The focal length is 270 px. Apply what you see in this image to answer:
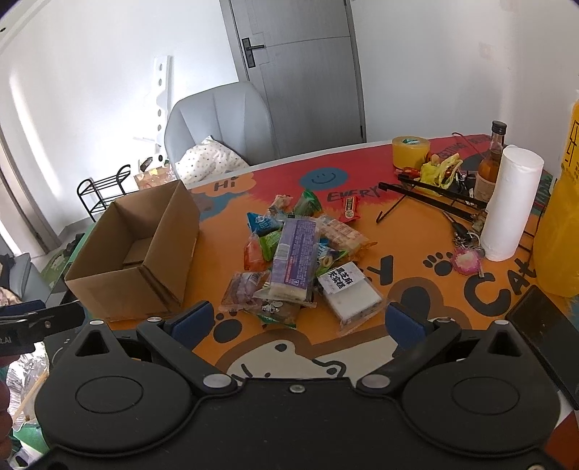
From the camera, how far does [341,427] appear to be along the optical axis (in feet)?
0.138

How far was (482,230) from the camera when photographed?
0.328 metres

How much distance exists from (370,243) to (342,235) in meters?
0.039

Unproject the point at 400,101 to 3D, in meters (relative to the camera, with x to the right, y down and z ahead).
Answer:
(0.543, -0.731, 1.232)

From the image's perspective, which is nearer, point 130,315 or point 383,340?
point 383,340

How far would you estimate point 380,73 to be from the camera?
52.95 inches

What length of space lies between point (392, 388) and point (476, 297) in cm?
28.8

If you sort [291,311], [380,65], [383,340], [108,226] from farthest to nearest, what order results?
[380,65] → [108,226] → [291,311] → [383,340]

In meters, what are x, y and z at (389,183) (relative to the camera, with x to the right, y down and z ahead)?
(0.169, -0.103, 0.472)

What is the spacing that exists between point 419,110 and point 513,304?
3.637ft

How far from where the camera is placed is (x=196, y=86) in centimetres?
163.1

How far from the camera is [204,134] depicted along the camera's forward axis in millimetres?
1058

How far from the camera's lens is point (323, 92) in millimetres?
1776

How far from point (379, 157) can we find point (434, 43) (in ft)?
2.245

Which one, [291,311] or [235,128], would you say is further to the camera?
[235,128]

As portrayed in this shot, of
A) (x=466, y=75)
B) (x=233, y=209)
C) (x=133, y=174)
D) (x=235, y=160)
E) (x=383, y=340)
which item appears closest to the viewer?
(x=383, y=340)

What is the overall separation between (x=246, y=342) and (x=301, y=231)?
0.490 feet

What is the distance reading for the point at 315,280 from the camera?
0.301 meters

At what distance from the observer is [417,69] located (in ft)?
3.101

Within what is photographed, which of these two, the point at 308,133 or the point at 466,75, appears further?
the point at 308,133

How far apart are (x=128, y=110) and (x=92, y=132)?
429 millimetres

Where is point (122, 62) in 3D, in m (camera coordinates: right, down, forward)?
(-1.313, -1.318, 1.367)

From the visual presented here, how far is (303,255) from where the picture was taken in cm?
31.0
